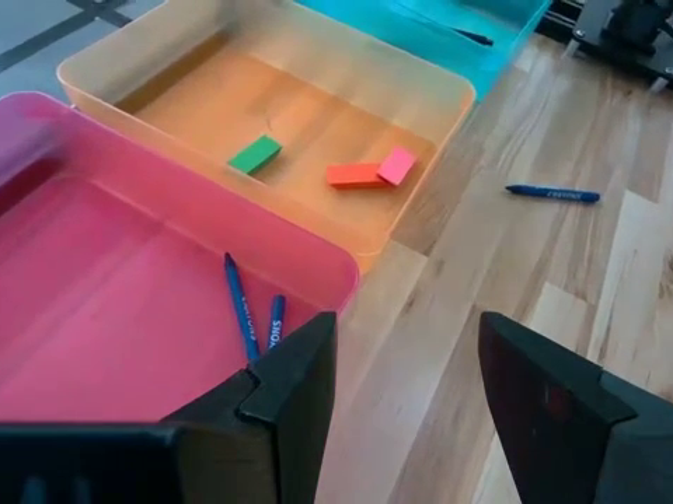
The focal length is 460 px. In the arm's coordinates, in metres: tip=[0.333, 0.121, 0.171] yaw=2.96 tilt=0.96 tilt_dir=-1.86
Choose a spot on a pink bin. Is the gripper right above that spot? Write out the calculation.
Pink bin: pixel (80, 231)
Where the gripper would land: (347, 469)
Gap right in the picture ≈ -0.189 m
Gap up in the picture ≈ 0.145 m
Picture right, in the arm's axes = (cos(yaw), sin(yaw)) = (cos(2.96), sin(2.96)) = (-0.984, 0.181)
Picture up, in the arm's axes = (-sin(yaw), cos(yaw)) = (-0.181, -0.984)
Move = gap right × picture right + gap up × picture up = -0.189 × (-0.984, 0.181) + 0.145 × (-0.181, -0.984) = (0.160, -0.177) m
Goal = tip + move = (0.333, 0.121) + (0.160, -0.177) = (0.493, -0.056) m
Distance to move = √(0.160² + (-0.177)²) = 0.239 m
Lined up (within 0.02 m)? 0.239 ≥ 0.02, so no
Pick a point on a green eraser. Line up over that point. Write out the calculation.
Green eraser: pixel (264, 149)
Where the gripper would land: (347, 469)
Gap right in the picture ≈ -0.075 m
Gap up in the picture ≈ 0.232 m
Picture right, in the arm's axes = (cos(yaw), sin(yaw)) = (cos(2.96), sin(2.96)) = (-0.984, 0.181)
Picture up, in the arm's axes = (-sin(yaw), cos(yaw)) = (-0.181, -0.984)
Move = gap right × picture right + gap up × picture up = -0.075 × (-0.984, 0.181) + 0.232 × (-0.181, -0.984) = (0.032, -0.242) m
Goal = tip + move = (0.333, 0.121) + (0.032, -0.242) = (0.365, -0.121) m
Distance to move = √(0.032² + (-0.242)²) = 0.244 m
Already lined up (within 0.02 m)? 0.244 ≥ 0.02, so no
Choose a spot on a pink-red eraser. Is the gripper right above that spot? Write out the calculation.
Pink-red eraser: pixel (397, 163)
Where the gripper would land: (347, 469)
Gap right in the picture ≈ 0.033 m
Gap up in the picture ≈ 0.231 m
Picture right, in the arm's axes = (cos(yaw), sin(yaw)) = (cos(2.96), sin(2.96)) = (-0.984, 0.181)
Picture up, in the arm's axes = (-sin(yaw), cos(yaw)) = (-0.181, -0.984)
Move = gap right × picture right + gap up × picture up = 0.033 × (-0.984, 0.181) + 0.231 × (-0.181, -0.984) = (-0.074, -0.221) m
Goal = tip + move = (0.333, 0.121) + (-0.074, -0.221) = (0.259, -0.100) m
Distance to move = √((-0.074)² + (-0.221)²) = 0.233 m
Lined up (within 0.02 m)? 0.233 ≥ 0.02, so no
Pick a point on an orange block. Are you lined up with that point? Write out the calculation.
Orange block: pixel (354, 175)
Where the gripper would land: (347, 469)
Gap right in the picture ≈ -0.002 m
Gap up in the picture ≈ 0.215 m
Picture right, in the arm's axes = (cos(yaw), sin(yaw)) = (cos(2.96), sin(2.96)) = (-0.984, 0.181)
Picture up, in the arm's axes = (-sin(yaw), cos(yaw)) = (-0.181, -0.984)
Move = gap right × picture right + gap up × picture up = -0.002 × (-0.984, 0.181) + 0.215 × (-0.181, -0.984) = (-0.037, -0.212) m
Goal = tip + move = (0.333, 0.121) + (-0.037, -0.212) = (0.296, -0.091) m
Distance to move = √((-0.037)² + (-0.212)²) = 0.215 m
Lined up (within 0.02 m)? 0.215 ≥ 0.02, so no
